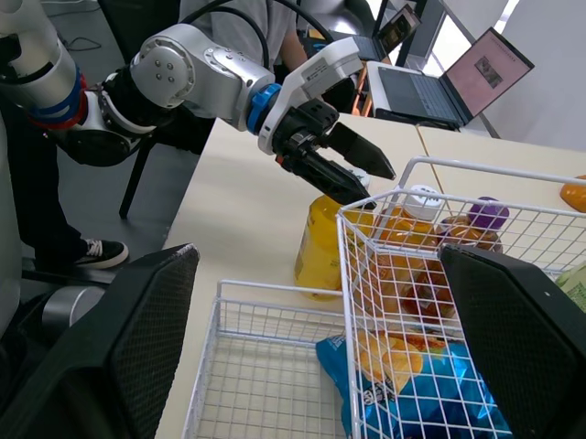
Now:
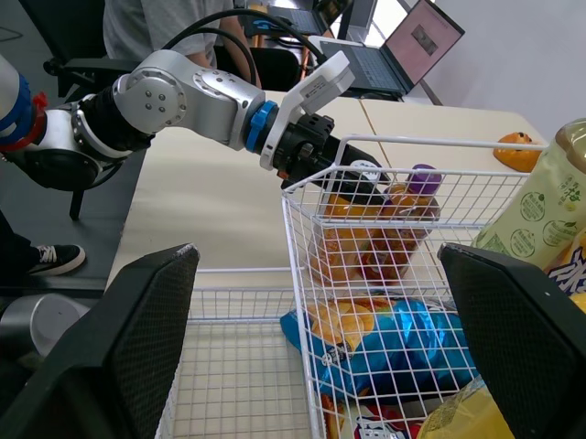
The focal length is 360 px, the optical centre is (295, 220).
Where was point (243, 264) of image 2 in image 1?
[283, 281]
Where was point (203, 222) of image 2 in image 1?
[247, 234]
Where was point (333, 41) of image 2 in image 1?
[391, 68]
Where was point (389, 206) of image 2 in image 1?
[450, 237]
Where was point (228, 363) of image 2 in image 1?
[257, 383]
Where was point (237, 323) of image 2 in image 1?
[271, 342]
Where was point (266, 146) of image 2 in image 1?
moved
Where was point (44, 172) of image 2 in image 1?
moved
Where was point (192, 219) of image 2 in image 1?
[237, 229]
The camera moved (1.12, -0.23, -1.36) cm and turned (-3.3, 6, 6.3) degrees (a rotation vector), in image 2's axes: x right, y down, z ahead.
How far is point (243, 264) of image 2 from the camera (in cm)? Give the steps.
In image 1: (283, 281)
Lens distortion: small
Without the rotation = (283, 281) rotated by (3.3, -6, -6.3) degrees = (251, 263)
Disparity in x = 251 - 243 = 8 px, too small to triangulate
Estimated depth ≈ 41.0 cm
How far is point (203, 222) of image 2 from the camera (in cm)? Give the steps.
In image 1: (247, 234)
Lens distortion: small
Without the rotation = (247, 234) rotated by (3.3, -6, -6.3) degrees = (209, 221)
Disparity in x = 209 - 203 = 6 px, too small to triangulate
Estimated depth ≈ 44.6 cm
